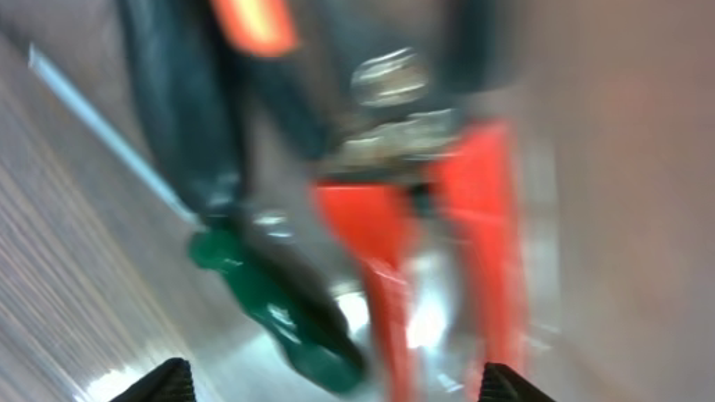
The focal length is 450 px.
**Tell me whether the spot at pixel (551, 277) is closer to the camera than the spot at pixel (395, 148).**
no

**What depth would a depth sensor at the camera report for the spot at pixel (270, 39) (cm)? Digits only.**
10

**What's the depth to the spot at pixel (632, 153) (cm)? Digits only.**
16

**how far is the spot at pixel (138, 34) from the spot at pixel (395, 148) in real life
[cm] Digits only.**
7

**Does the spot at pixel (138, 34) or the spot at pixel (498, 118) sit farther from the camera?**
spot at pixel (498, 118)

**Is the camera more than 10 cm away from the spot at pixel (455, 239)?**
yes

**I want to know how far the spot at pixel (632, 153) is from the spot at pixel (551, 277). [cm] Digits only.**
5

